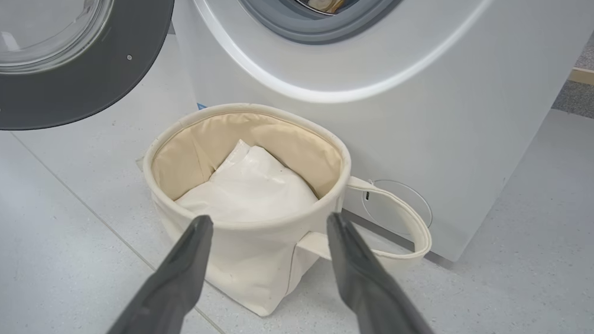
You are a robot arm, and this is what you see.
can see the washing machine door: yes
the spot at (566, 317) camera range (cm): 43
